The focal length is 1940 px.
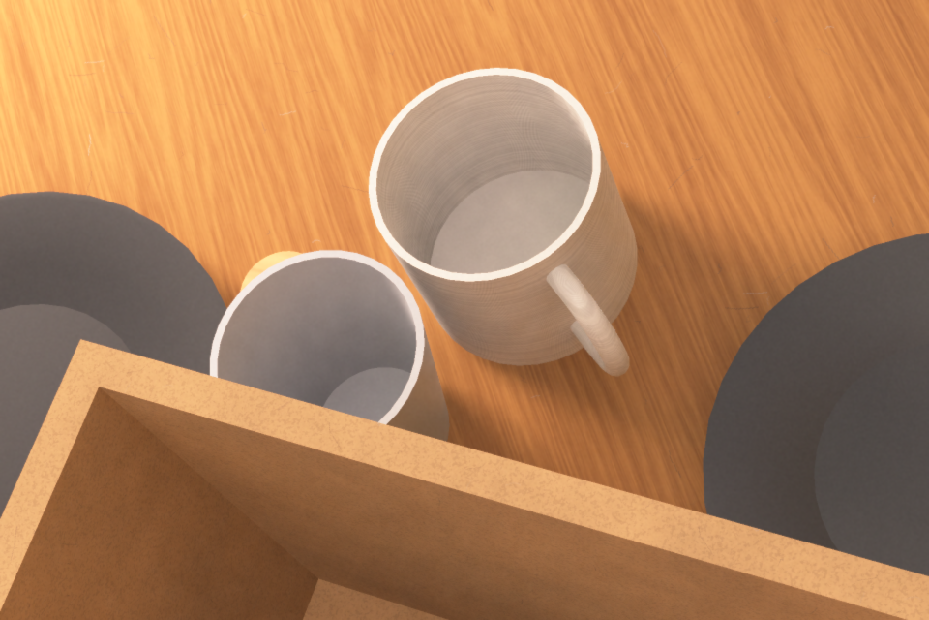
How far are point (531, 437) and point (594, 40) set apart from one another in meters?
0.18

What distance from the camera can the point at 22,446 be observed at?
0.84 meters

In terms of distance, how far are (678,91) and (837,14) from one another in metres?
0.07

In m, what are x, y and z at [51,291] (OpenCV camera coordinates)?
(-0.184, -0.008, 0.863)

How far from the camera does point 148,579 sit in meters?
0.65

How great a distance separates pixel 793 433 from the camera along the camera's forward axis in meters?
0.75

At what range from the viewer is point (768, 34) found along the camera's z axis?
0.83 meters

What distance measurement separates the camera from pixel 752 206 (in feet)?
2.63

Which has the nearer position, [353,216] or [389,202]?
[389,202]

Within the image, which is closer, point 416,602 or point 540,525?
point 540,525

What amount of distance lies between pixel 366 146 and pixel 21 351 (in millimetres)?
177

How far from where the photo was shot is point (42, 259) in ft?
2.84

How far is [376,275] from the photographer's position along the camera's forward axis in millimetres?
739

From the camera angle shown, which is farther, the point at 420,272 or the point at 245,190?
the point at 245,190

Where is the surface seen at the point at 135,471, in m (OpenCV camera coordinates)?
(-0.105, 0.052, 0.622)

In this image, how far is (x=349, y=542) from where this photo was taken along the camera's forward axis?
2.233 ft

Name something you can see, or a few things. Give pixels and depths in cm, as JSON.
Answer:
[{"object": "mug", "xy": [500, 207], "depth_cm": 82.7}]

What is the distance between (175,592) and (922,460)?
0.939ft
